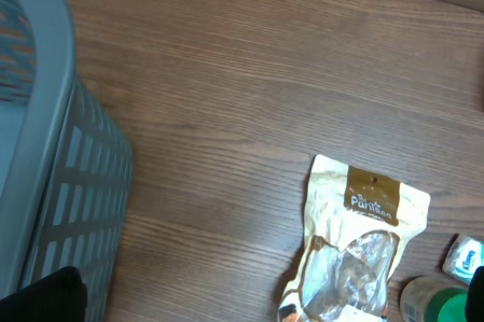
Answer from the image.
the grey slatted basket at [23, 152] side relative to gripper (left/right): Left
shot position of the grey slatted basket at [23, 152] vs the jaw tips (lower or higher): Higher
